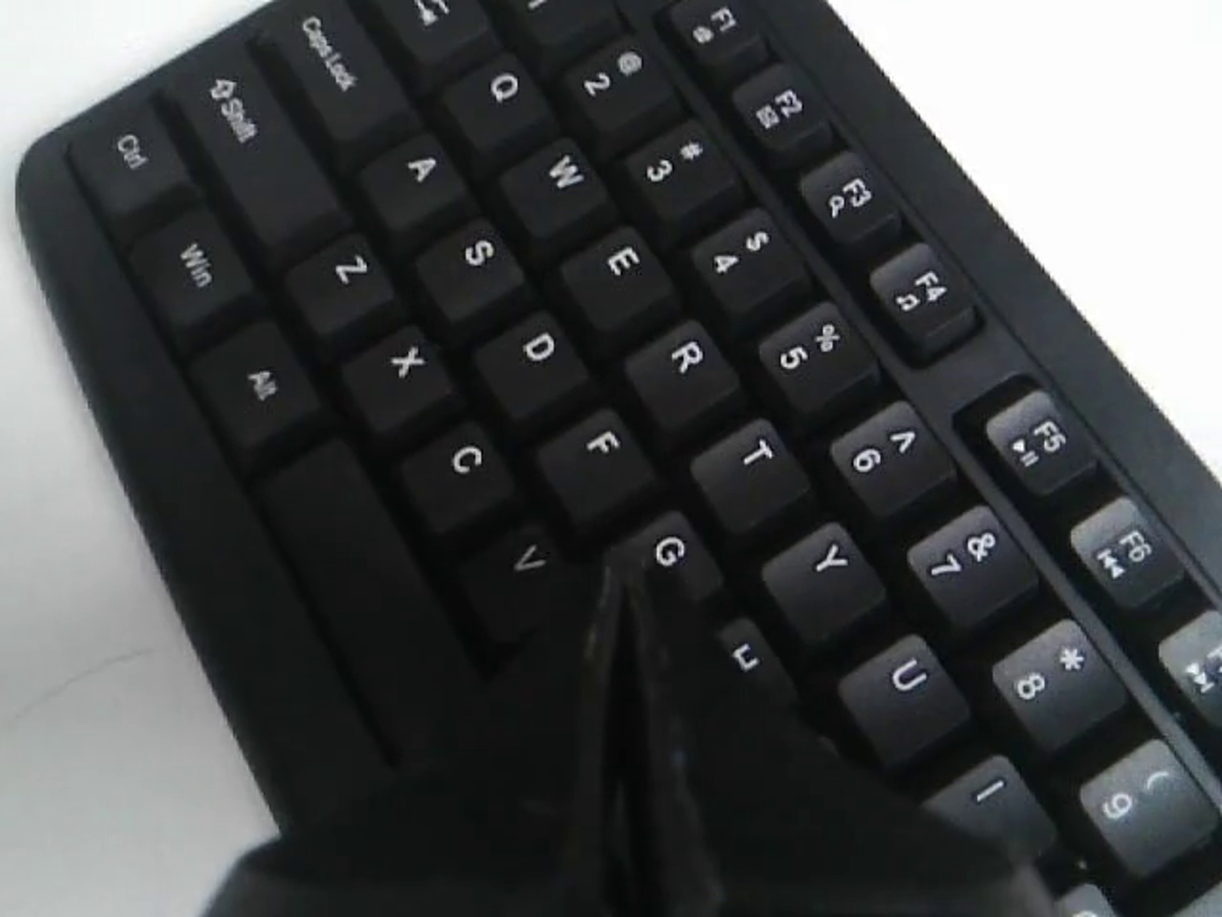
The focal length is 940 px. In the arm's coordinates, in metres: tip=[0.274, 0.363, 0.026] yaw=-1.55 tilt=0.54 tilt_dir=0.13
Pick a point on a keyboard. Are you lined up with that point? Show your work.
Keyboard: pixel (447, 300)
Spot straight below the gripper: (625, 672)
Gap right in the image ≈ -0.029 m
Gap up in the image ≈ 0.057 m
Image right, in the arm's axes = (cos(yaw), sin(yaw)) = (cos(-1.55), sin(-1.55)) = (0.021, -1.000)
Image up, in the arm's axes = (-sin(yaw), cos(yaw)) = (1.000, 0.021)
Move = gap right × image right + gap up × image up = -0.029 × (0.021, -1.000) + 0.057 × (1.000, 0.021) = (0.056, 0.030) m
Target = tip + move = (0.274, 0.363) + (0.056, 0.030) = (0.330, 0.393) m
Distance to move = √(0.056² + 0.030²) = 0.064 m
Lined up (within 0.02 m)? 0.064 ≥ 0.02, so no
